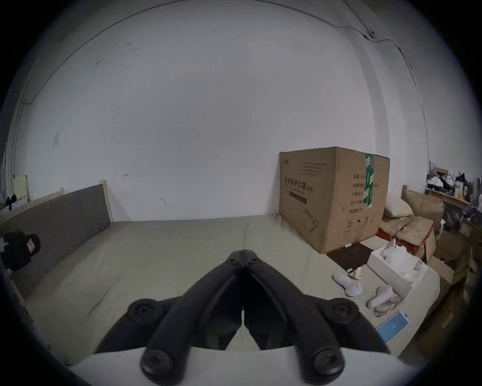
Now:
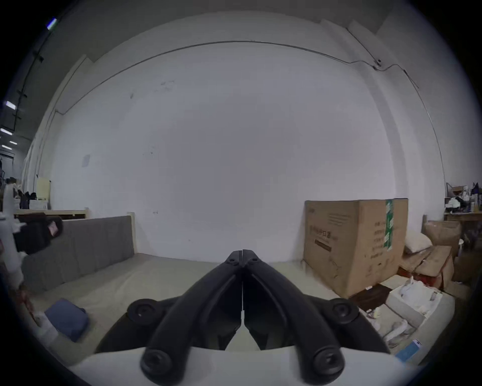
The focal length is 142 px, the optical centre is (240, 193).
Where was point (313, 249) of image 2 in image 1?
[288, 201]
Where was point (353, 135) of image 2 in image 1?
[334, 92]
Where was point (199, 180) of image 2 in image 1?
[167, 135]
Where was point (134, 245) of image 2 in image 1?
[109, 214]
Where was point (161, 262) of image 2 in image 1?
[136, 226]
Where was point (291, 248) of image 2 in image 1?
[266, 201]
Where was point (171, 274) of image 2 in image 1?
[145, 236]
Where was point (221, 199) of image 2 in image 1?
[190, 153]
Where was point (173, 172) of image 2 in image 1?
[141, 130]
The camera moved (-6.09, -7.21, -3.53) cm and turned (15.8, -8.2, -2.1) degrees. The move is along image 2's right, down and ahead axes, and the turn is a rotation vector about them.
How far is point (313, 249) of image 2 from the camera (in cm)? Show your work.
Match in image 1: (288, 201)
Lens distortion: too large to triangulate
Estimated depth: about 90.3 cm
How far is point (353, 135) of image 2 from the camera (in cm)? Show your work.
Match in image 1: (334, 92)
Lens distortion: too large to triangulate
Estimated depth: about 111.3 cm
